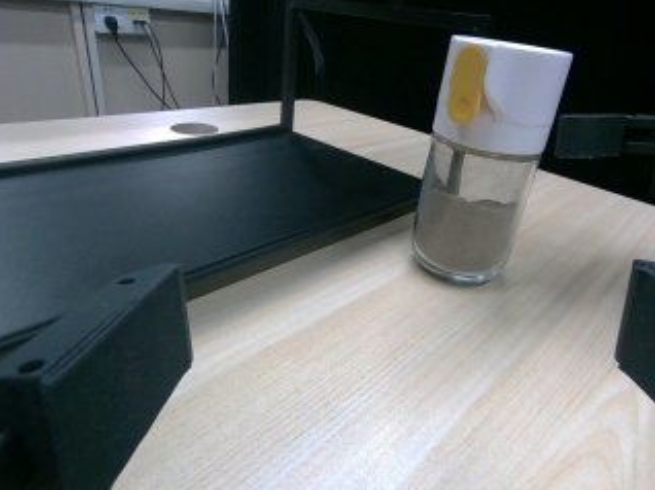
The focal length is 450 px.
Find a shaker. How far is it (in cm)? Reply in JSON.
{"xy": [503, 77], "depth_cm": 19.3}
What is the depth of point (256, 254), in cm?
23.8
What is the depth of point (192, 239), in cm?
25.4
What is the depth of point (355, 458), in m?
0.15
